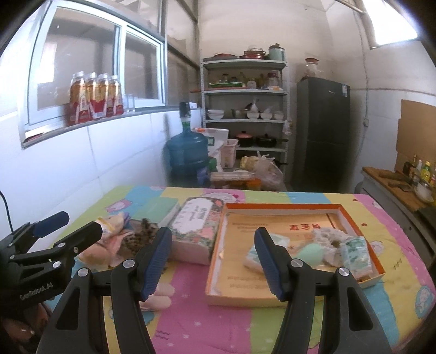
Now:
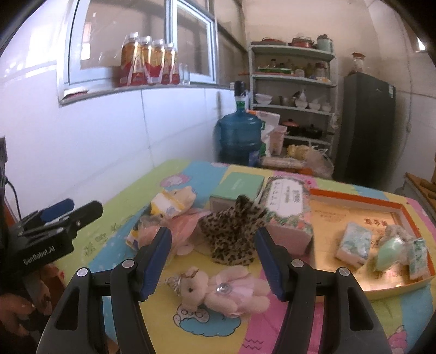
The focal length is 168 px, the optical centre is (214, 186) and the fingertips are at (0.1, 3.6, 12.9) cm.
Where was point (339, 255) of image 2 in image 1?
[246, 263]
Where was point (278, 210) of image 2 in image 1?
[180, 227]
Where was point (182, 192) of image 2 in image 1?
[114, 217]
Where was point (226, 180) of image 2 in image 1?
[148, 204]
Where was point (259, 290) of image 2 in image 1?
[161, 291]
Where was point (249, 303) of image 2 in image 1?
[152, 301]
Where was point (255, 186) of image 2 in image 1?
[167, 209]
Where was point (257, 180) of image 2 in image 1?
[170, 203]
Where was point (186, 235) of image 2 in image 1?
[115, 251]
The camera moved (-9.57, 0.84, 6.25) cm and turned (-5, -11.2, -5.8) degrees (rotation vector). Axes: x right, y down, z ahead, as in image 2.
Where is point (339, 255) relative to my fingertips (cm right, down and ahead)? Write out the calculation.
Match in image 1: (246, 263)
Lens distortion: too large to triangulate
Depth ~ 17.8 cm
Right of the camera ~ 18.1 cm
Down from the camera ~ 9.9 cm
From the fingertips = (right, down, depth) - fingertips = (18.1, 9.9, 17.8) - (0.1, 3.6, 12.9) = (18.0, 6.3, 4.9) cm
Would closing now pinch that exact spot? no
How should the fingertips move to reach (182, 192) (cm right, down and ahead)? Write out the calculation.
Match in image 1: (114, 217)
Lens distortion: too large to triangulate
Depth ~ 27.3 cm
Right of the camera = (x - centre x) * depth / focal length = (182 - 214) * 27.3 / 168 = -5.2 cm
Down from the camera = (y - centre y) * depth / focal length = (192 - 186) * 27.3 / 168 = 1.0 cm
From the fingertips = (right, down, depth) - fingertips = (-5.2, 1.0, 27.3) - (0.1, 3.6, 12.9) = (-5.3, -2.6, 14.4) cm
Would closing now pinch that exact spot? no
